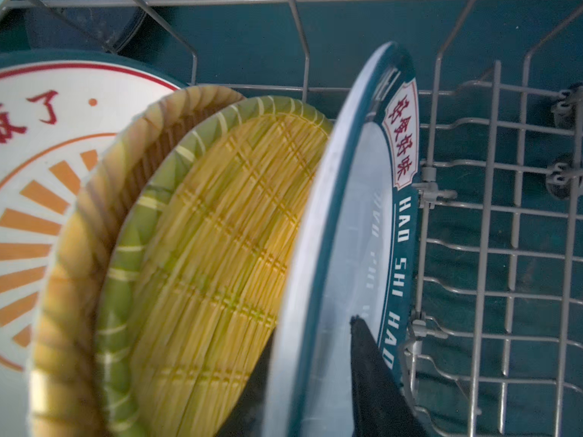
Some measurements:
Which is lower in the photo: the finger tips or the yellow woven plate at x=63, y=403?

The yellow woven plate at x=63, y=403.

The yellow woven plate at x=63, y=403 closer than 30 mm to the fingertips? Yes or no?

No.

